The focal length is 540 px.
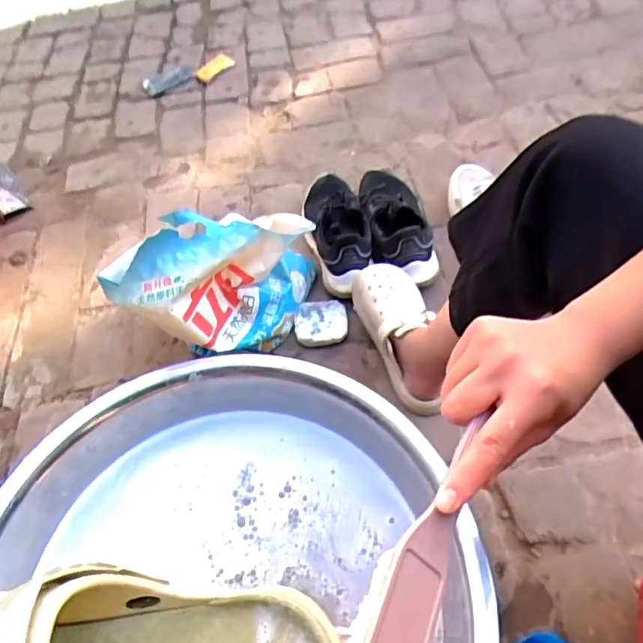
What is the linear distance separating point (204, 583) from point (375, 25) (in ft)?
5.274

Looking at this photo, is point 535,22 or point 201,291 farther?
point 535,22

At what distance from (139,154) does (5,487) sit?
3.007ft

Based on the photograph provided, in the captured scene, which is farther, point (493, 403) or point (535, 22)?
point (535, 22)

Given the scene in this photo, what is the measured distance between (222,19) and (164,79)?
13.80 inches

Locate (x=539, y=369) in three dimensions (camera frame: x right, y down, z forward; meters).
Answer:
(0.126, 0.028, 0.313)

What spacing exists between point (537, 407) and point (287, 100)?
51.54 inches

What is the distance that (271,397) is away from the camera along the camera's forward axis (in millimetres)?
778

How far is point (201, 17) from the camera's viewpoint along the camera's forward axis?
1.786 meters

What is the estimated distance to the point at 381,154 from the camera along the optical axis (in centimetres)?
125.3

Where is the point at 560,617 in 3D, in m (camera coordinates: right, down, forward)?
(0.300, 0.371, 0.677)

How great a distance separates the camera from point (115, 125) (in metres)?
1.435

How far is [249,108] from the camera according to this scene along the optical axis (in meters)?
1.451

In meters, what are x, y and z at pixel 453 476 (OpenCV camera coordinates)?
(0.076, 0.089, 0.309)

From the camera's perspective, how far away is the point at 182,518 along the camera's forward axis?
28.66 inches

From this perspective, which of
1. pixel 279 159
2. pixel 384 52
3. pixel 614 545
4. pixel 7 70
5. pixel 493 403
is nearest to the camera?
pixel 493 403

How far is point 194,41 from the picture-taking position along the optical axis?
66.59 inches

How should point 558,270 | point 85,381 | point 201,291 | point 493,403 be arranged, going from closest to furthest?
point 493,403
point 558,270
point 201,291
point 85,381

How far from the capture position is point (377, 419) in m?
0.687

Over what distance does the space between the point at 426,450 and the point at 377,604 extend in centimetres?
37.3

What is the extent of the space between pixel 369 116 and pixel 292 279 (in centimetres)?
61.4

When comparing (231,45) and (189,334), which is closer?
(189,334)

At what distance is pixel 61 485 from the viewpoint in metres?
0.732
